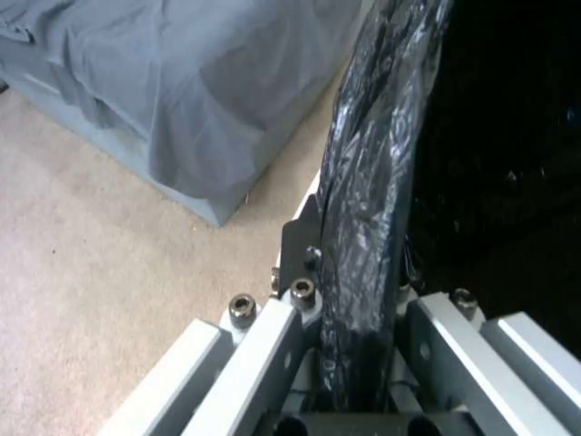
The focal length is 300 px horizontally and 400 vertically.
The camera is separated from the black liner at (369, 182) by 9.6 centimeters.
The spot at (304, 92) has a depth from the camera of 62.2 centimeters.
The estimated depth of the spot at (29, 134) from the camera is 101.3 centimeters.
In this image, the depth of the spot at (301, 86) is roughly 59.9 centimeters.
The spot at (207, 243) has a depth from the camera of 60.4 centimeters.
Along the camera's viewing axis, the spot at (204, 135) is 44.3 centimeters out.
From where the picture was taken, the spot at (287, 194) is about 63.0 centimeters away.
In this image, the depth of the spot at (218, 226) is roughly 61.4 centimeters.
